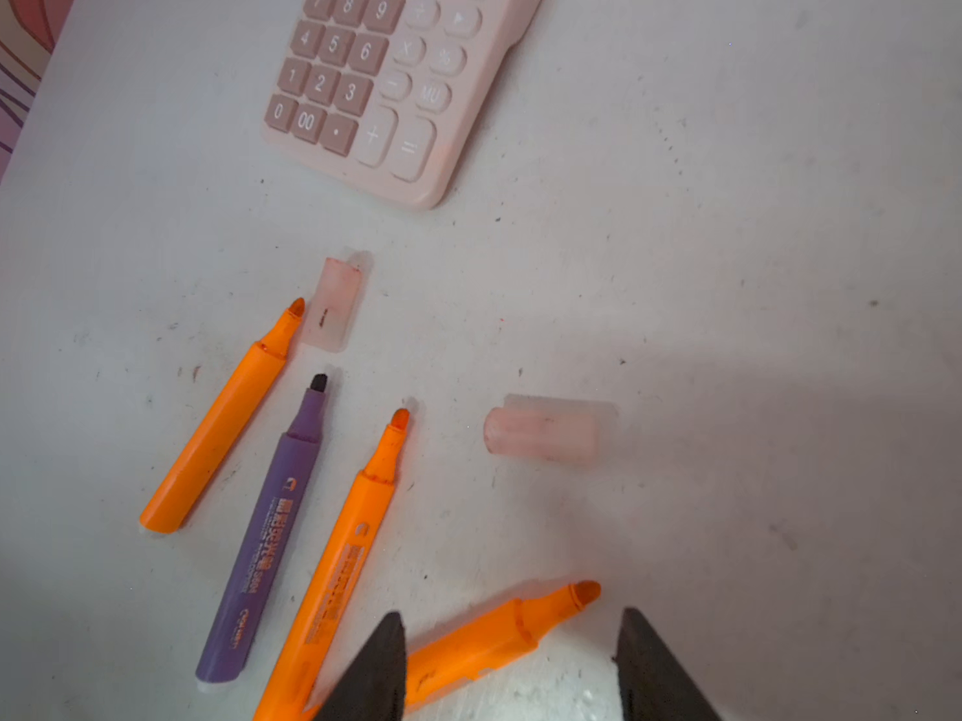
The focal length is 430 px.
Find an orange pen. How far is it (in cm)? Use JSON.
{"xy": [198, 462], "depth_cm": 19.4}
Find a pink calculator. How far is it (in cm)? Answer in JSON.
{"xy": [388, 71], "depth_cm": 18.2}
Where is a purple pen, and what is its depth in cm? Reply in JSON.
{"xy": [224, 656], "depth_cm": 17.0}
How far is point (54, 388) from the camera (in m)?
0.266
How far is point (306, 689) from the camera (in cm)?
15.6
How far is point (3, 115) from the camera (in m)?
0.384
